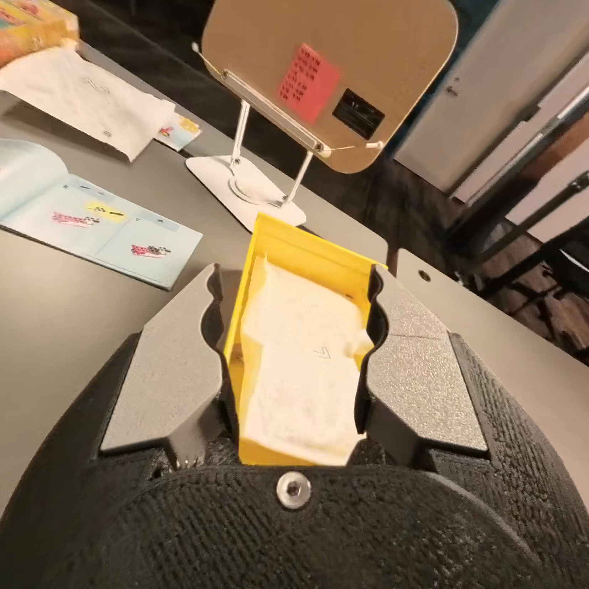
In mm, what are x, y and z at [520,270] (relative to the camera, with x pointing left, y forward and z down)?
(-1636, 2055, -171)

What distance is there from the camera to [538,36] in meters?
2.735

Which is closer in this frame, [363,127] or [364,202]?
[363,127]

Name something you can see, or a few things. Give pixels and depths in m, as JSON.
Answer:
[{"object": "paper bag", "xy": [80, 97], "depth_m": 0.463}, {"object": "booklet", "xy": [65, 204], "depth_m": 0.375}]

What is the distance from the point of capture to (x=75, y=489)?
0.055m

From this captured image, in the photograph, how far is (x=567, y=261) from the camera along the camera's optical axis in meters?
2.139

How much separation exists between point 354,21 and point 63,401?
566 mm

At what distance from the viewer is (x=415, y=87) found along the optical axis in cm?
39.1

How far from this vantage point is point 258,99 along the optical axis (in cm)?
44.3

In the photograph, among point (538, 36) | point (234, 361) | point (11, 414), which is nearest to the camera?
point (11, 414)

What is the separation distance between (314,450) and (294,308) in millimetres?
170

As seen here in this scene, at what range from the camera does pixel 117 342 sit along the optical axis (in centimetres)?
30.5

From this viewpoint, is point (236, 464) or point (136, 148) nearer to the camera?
point (236, 464)

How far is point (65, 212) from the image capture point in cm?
36.8

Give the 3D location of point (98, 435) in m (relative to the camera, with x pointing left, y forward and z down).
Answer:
(0.043, 0.063, 0.031)

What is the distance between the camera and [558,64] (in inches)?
110.77

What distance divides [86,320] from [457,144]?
13.979 feet

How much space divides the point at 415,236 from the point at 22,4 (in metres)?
2.541
